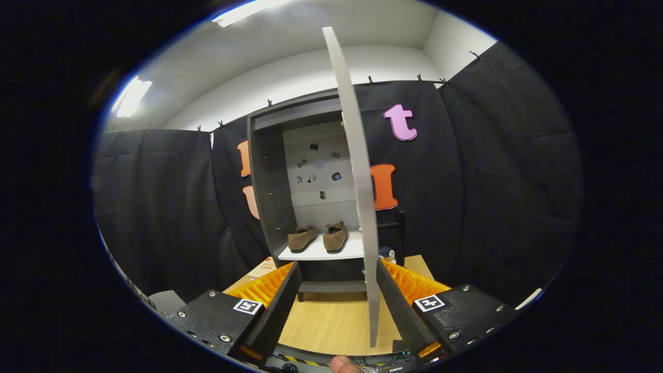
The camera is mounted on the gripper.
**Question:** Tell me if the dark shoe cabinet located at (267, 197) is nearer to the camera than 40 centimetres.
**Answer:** no

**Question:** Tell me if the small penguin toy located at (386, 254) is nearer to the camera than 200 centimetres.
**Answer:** yes

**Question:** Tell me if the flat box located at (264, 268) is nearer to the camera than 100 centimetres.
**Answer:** yes

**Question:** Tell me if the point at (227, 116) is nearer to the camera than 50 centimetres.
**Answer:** no

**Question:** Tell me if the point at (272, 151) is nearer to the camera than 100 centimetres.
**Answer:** yes

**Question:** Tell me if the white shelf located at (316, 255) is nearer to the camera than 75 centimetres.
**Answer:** yes

